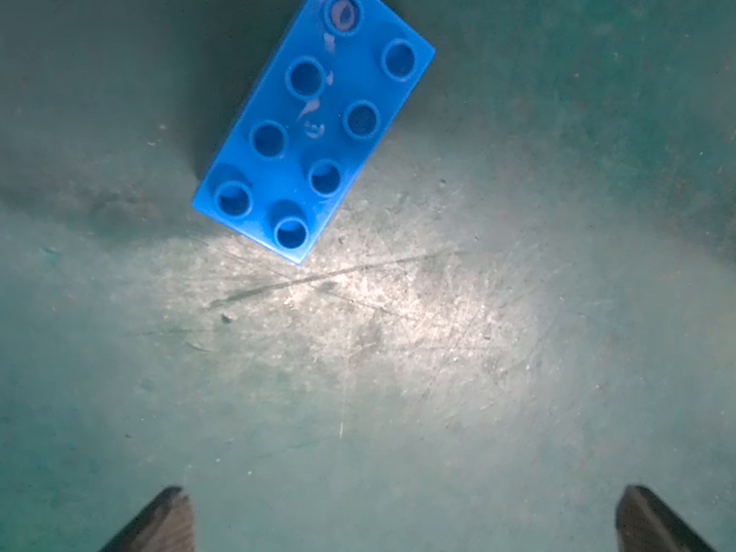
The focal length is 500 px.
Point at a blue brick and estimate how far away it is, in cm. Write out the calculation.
Position in the image: (348, 64)
Edges: (242, 233), (383, 4)
Span in pixels = √((383 − 242)² + (233 − 4)²) = 269 px
Actual span ≈ 6.1 cm
Distance = focal length × actual span ÷ span in pixels = 500 × 6.1 ÷ 269 = 11.3 cm
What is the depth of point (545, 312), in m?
0.183
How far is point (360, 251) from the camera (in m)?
0.155
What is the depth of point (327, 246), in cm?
15.2
